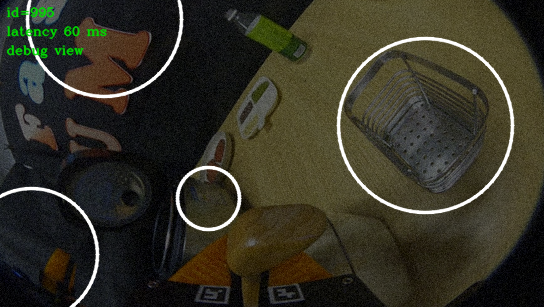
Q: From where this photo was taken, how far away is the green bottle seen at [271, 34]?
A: 33.7 cm
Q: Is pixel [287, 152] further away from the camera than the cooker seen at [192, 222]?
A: Yes
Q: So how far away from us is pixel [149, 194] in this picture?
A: 38.1 cm
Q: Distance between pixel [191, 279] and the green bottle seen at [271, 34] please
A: 42.8 cm
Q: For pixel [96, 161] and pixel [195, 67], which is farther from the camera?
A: Pixel [195, 67]
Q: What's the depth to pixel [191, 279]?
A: 7.5 cm
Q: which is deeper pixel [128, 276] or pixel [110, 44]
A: Pixel [128, 276]
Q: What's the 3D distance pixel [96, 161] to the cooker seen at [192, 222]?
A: 21.8 cm
